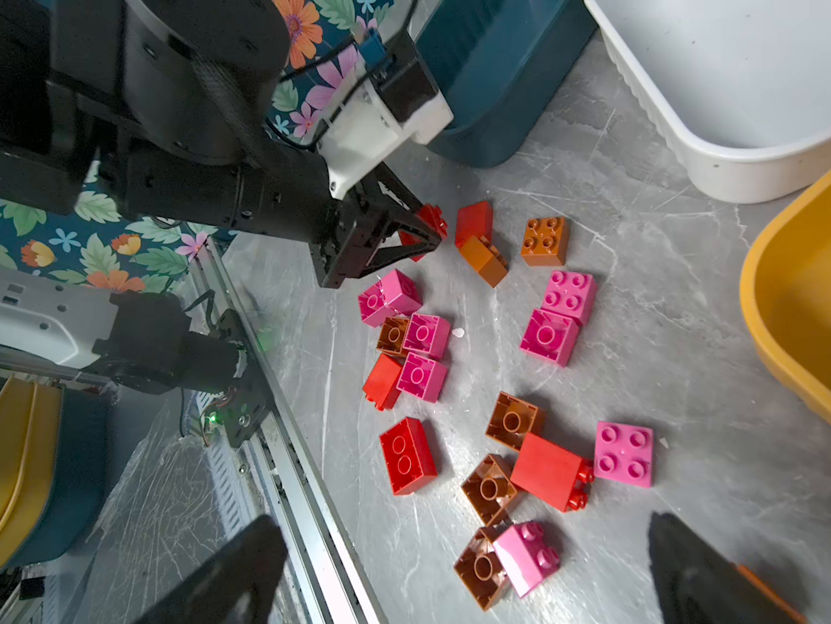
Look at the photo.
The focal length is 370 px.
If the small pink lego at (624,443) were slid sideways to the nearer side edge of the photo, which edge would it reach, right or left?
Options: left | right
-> right
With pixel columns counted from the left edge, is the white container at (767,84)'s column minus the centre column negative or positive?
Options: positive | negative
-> positive
